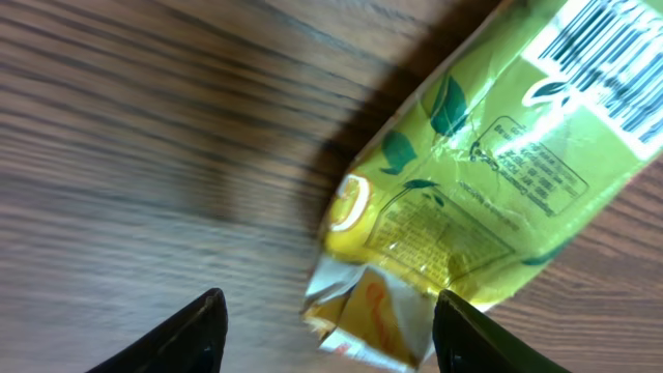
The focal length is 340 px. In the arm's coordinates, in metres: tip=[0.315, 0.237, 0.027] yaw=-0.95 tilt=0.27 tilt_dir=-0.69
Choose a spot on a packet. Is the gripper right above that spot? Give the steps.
Packet: at (516, 141)
Where the gripper would land: (327, 308)
Gap right in the picture ≈ 0.052 m
Gap up in the picture ≈ 0.045 m
Picture right, in the arm's axes = (cos(yaw), sin(yaw)) = (cos(-0.95), sin(-0.95)) = (0.582, -0.813)
Picture up, in the arm's axes = (-sin(yaw), cos(yaw)) = (0.813, 0.582)
Move = gap right × picture right + gap up × picture up = 0.052 × (0.582, -0.813) + 0.045 × (0.813, 0.582) = (0.067, -0.016) m
Goal = tip + move = (0.315, 0.237) + (0.067, -0.016) = (0.382, 0.221) m
Distance to move = √(0.067² + (-0.016)²) = 0.069 m
Lined up (within 0.02 m)? 0.069 ≥ 0.02, so no
